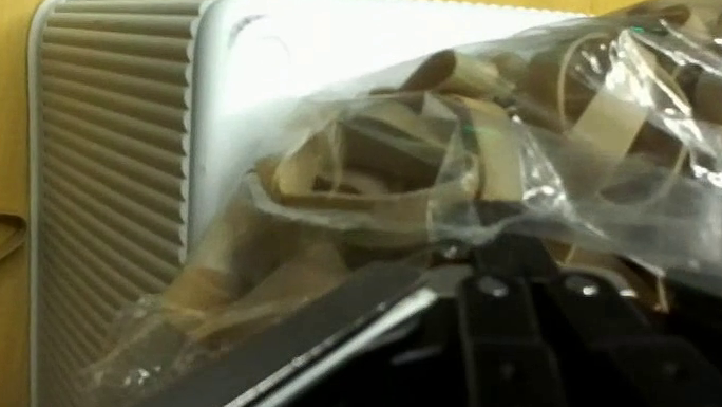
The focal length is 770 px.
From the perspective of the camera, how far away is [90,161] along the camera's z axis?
26.9 cm

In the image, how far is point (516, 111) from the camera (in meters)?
0.184

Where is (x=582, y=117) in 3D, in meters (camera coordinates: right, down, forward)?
(0.052, -0.020, 0.180)

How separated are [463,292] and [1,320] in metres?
0.268

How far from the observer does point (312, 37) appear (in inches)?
8.24

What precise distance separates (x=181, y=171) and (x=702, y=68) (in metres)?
0.135

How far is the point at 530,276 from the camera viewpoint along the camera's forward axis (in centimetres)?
13.5

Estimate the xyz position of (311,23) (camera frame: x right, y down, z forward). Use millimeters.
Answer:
(-13, -49, 208)

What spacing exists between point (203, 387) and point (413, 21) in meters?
0.150

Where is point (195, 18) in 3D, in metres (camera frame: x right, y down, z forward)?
(-0.042, -0.048, 0.197)

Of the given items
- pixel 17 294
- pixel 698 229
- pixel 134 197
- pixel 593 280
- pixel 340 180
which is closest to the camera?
pixel 593 280

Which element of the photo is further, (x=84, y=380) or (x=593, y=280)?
(x=84, y=380)

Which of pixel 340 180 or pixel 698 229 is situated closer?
pixel 698 229

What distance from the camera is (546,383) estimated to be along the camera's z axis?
100 millimetres

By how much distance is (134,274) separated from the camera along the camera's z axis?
0.776 feet

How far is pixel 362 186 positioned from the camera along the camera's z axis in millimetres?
182

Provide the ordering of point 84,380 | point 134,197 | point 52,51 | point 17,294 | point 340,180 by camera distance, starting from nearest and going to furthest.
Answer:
point 340,180 < point 134,197 < point 84,380 < point 52,51 < point 17,294

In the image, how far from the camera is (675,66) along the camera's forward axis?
0.633 feet

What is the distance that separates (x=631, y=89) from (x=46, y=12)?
0.778 ft

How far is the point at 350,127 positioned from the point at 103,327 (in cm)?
12.2

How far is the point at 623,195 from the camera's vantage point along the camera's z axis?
0.167 metres

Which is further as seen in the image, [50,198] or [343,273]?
[50,198]
